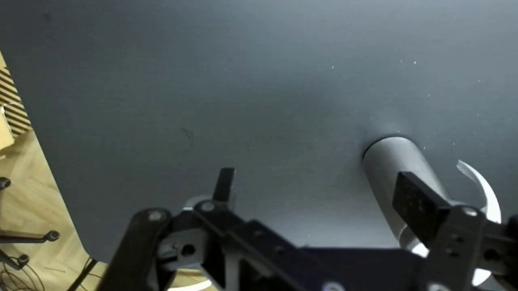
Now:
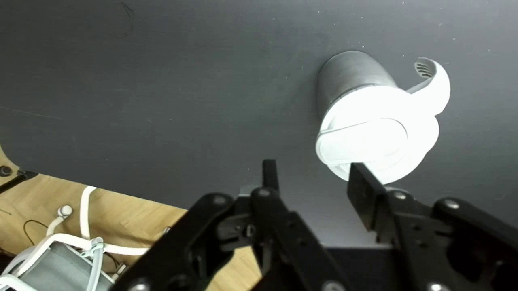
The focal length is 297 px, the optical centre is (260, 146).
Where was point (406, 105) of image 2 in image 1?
hidden
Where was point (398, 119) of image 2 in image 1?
hidden
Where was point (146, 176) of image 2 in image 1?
hidden
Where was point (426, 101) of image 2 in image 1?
hidden
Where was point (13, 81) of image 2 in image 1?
[90, 198]
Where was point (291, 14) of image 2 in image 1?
[332, 116]
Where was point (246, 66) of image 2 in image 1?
[297, 159]
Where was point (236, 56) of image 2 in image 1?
[287, 153]
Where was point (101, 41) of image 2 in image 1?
[166, 158]
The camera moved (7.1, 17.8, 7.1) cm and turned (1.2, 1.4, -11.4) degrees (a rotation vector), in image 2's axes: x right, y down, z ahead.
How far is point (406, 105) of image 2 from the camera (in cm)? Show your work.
Match in image 1: hidden, so can't triangulate
Depth by eye: about 22.9 cm
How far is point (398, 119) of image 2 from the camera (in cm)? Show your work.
Match in image 1: hidden, so can't triangulate
Depth by eye: about 23.2 cm
